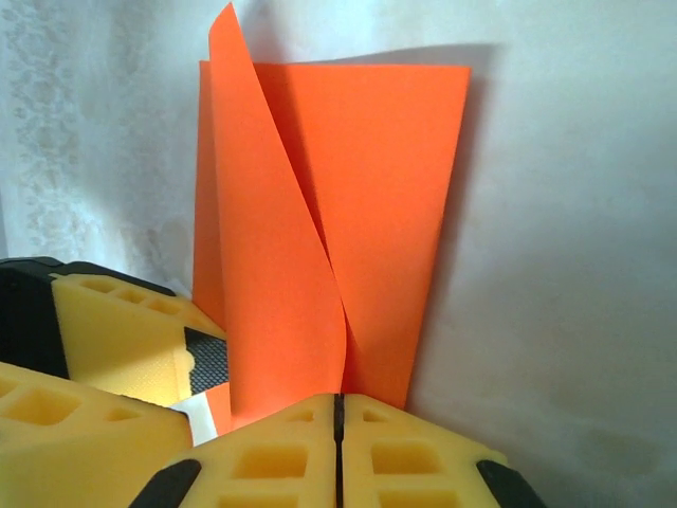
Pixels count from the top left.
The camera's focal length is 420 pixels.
sensor-to-point at (138, 70) distance (mm): 165
sensor-to-point at (330, 69) distance (mm): 88
sensor-to-point at (248, 342) distance (mm): 112
sensor-to-point at (293, 89) distance (mm): 94
sensor-to-point at (573, 200) distance (mm): 60
sensor-to-point at (529, 196) distance (mm): 64
the point at (426, 166) camera range (mm): 75
3D distance between the point at (293, 89) and the point at (248, 342) (mm): 65
